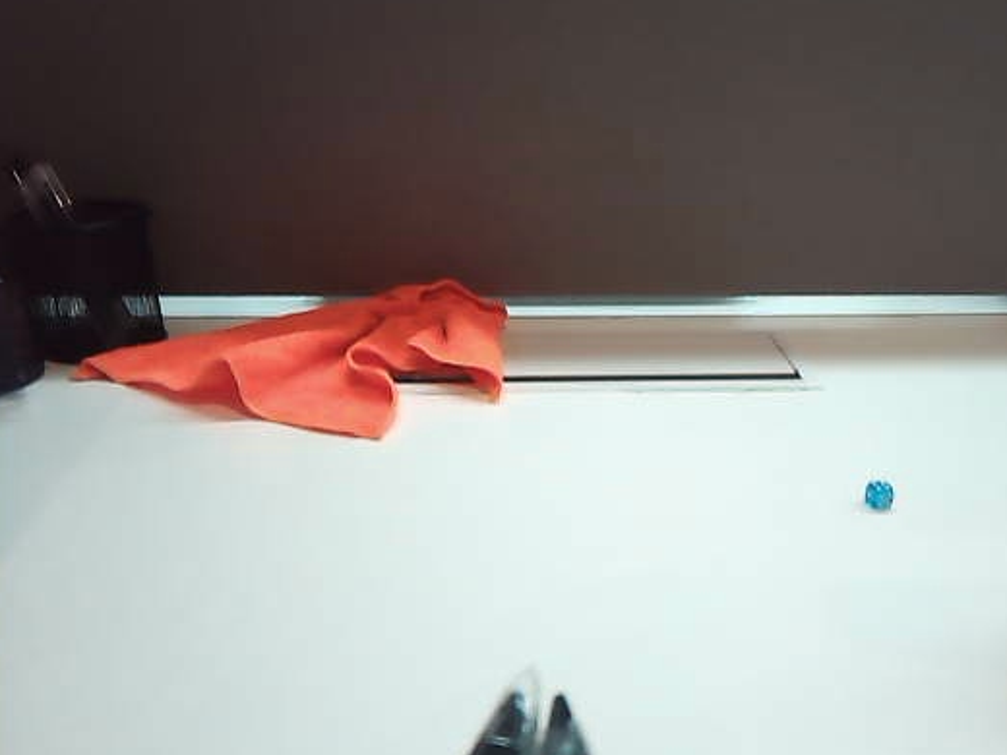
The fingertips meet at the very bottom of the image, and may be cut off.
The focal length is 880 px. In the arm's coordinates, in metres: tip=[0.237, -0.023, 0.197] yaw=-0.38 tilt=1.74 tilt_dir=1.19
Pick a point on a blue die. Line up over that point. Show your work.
Blue die: pixel (880, 492)
Where the gripper would land: below the image
Gap right in the image ≈ 0.144 m
Gap up in the image ≈ 0.349 m
Image right, in the arm's axes = (cos(yaw), sin(yaw)) = (cos(-0.38), sin(-0.38)) = (0.929, -0.371)
Image up, in the arm's axes = (-sin(yaw), cos(yaw)) = (0.371, 0.929)
Move = gap right · image right + gap up · image up = 0.144 · (0.929, -0.371) + 0.349 · (0.371, 0.929) = (0.263, 0.271) m
Target = tip + move = (0.237, -0.023) + (0.263, 0.271) = (0.500, 0.248) m
Length of the move = √(0.263² + 0.271²) = 0.378 m
Lined up to begin with (within 0.02 m)? 0.378 ≥ 0.02, so no
